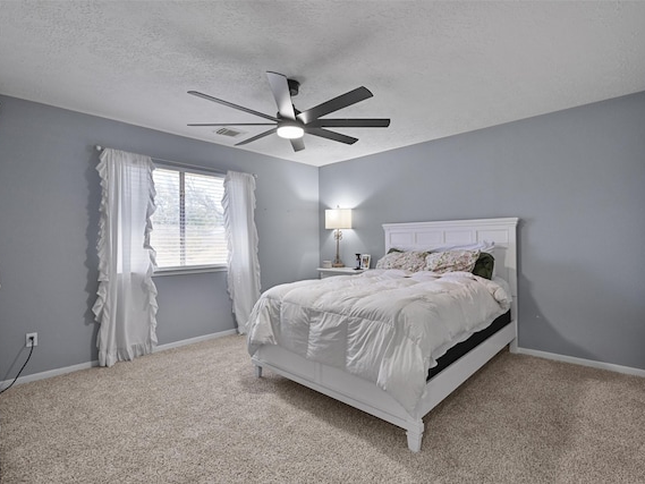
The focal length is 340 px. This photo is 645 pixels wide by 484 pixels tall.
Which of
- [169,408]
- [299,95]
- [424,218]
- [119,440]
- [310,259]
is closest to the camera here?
[119,440]

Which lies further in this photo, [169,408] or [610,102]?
[610,102]

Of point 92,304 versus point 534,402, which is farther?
point 92,304

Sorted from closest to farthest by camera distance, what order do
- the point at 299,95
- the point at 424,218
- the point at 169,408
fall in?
the point at 169,408 → the point at 299,95 → the point at 424,218

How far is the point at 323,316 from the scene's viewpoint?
231cm

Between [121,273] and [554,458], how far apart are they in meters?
3.68

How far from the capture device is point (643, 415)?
2.16m

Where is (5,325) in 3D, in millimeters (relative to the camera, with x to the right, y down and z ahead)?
(-2590, 685, 2889)

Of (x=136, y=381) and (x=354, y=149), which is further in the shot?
(x=354, y=149)

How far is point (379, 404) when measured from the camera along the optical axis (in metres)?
2.04

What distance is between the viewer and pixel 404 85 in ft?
8.89

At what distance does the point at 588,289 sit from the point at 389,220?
7.47 feet

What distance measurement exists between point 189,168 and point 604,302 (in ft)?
14.3

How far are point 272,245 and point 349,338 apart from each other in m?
2.91

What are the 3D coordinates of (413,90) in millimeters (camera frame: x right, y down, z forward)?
(743, -1242, 2792)

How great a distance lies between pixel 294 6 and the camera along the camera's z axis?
1.82m

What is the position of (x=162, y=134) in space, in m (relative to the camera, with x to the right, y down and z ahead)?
(-1.75, -1.18, 3.82)

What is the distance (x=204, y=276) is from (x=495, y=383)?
3.20m

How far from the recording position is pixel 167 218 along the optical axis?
3850 millimetres

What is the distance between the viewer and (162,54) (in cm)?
232

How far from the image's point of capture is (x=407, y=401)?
1.82 metres

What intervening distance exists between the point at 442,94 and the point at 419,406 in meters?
2.42

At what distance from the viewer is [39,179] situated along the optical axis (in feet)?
10.0
